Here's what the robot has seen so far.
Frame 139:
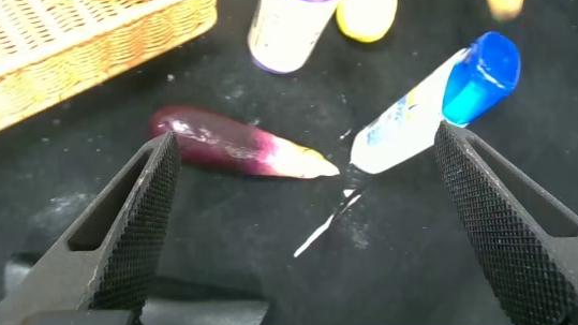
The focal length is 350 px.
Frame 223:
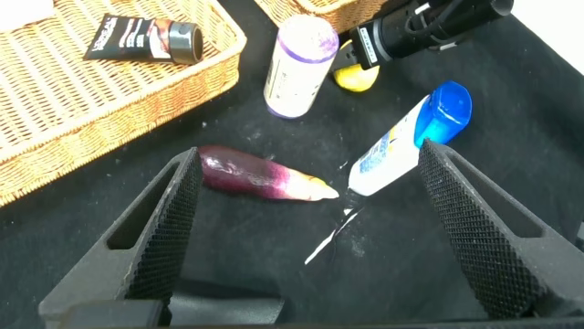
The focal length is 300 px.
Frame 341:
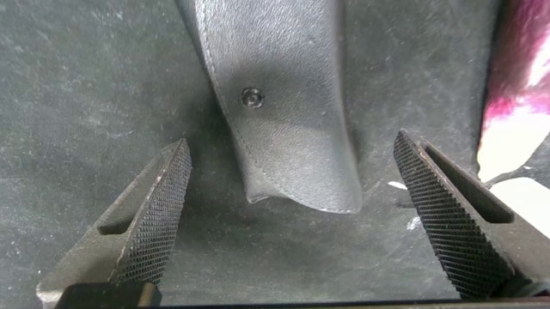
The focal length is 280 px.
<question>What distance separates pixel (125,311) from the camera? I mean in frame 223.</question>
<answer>6.1 cm</answer>
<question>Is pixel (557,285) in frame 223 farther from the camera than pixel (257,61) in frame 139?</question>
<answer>No</answer>
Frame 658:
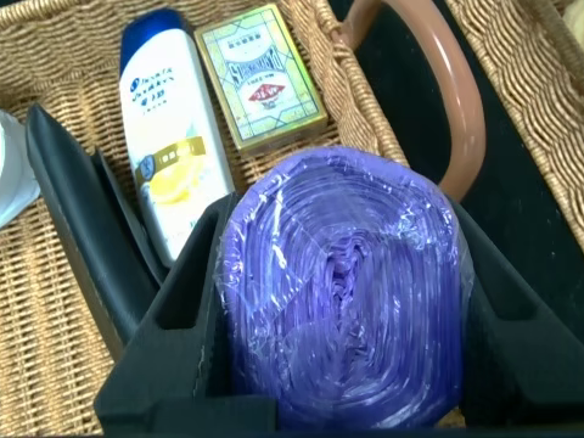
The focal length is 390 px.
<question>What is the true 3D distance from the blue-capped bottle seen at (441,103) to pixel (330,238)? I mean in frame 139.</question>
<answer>15.2 cm</answer>
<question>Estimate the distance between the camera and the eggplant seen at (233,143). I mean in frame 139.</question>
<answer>28.2 cm</answer>
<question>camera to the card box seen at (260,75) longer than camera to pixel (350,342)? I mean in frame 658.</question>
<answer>Yes</answer>
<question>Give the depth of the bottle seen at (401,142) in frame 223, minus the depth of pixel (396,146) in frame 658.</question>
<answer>7.1 cm</answer>
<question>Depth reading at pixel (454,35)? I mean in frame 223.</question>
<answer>29.5 cm</answer>
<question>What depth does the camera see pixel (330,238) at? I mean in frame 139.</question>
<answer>32.0 cm</answer>
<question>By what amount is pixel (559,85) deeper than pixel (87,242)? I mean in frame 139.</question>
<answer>41.3 cm</answer>
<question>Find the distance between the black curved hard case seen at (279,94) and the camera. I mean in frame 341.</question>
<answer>11.9 cm</answer>
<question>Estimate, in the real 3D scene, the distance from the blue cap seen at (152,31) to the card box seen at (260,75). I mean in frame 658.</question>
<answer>7.6 cm</answer>
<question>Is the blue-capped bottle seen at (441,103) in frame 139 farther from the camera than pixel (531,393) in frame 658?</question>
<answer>Yes</answer>
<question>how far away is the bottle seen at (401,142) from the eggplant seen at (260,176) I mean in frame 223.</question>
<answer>14.2 cm</answer>
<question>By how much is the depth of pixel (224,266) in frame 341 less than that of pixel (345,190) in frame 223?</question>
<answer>14.7 cm</answer>
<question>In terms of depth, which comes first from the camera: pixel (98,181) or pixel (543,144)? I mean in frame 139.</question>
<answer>Pixel (98,181)</answer>
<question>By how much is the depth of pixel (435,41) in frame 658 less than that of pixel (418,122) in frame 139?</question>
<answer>10.8 cm</answer>
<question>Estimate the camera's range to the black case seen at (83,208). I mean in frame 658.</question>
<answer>19.8 cm</answer>
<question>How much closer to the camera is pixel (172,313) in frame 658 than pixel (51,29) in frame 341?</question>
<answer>3.3 cm</answer>
